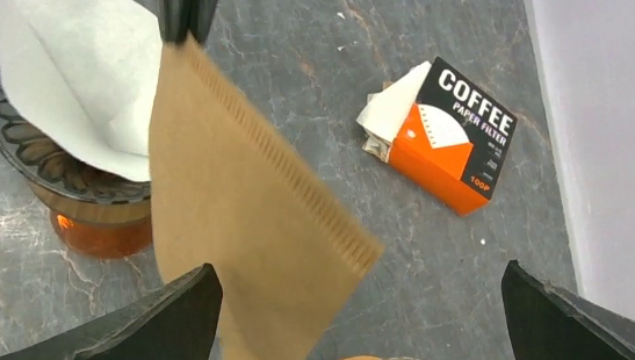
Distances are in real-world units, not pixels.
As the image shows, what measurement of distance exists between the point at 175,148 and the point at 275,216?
0.176 feet

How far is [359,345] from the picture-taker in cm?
49.3

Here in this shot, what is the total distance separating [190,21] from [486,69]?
621mm

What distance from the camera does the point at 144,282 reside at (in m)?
0.445

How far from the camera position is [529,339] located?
0.119 metres

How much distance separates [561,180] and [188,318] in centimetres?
67.0

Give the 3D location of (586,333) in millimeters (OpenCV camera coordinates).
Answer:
(51, 29, 88)

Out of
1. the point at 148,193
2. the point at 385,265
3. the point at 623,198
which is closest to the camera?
the point at 148,193

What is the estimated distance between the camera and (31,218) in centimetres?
43.2

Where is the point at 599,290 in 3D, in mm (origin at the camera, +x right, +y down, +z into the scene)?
(374, 146, 622)

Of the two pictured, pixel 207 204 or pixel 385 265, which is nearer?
pixel 207 204

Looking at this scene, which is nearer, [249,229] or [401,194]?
[249,229]

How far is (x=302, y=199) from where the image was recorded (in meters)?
0.120

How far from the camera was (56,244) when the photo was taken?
430mm

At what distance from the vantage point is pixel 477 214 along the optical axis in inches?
23.77

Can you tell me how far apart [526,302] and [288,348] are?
6.7cm

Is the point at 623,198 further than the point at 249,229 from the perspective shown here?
Yes

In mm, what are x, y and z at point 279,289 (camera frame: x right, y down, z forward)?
(-10, 30, 138)

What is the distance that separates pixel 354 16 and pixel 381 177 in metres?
0.209

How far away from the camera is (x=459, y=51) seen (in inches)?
26.88

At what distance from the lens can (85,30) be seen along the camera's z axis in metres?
0.282

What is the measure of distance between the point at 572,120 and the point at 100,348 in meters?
0.743

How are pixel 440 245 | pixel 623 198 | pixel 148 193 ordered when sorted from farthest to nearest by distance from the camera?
1. pixel 623 198
2. pixel 440 245
3. pixel 148 193
